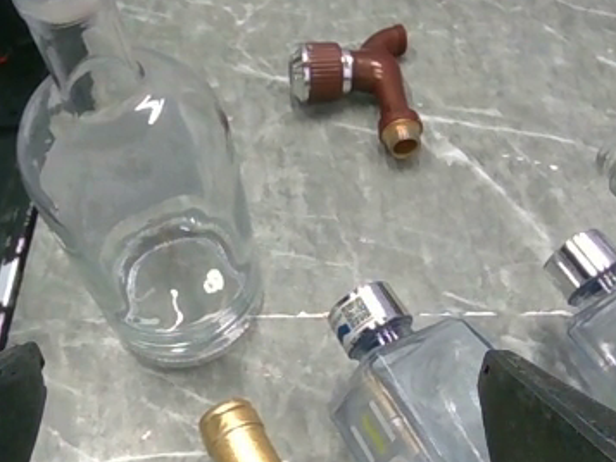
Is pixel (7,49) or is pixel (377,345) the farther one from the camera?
pixel (7,49)
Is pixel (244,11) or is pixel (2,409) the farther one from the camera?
pixel (244,11)
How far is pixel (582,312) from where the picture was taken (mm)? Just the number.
342
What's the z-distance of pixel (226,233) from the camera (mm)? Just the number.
344
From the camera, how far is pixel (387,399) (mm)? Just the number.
302
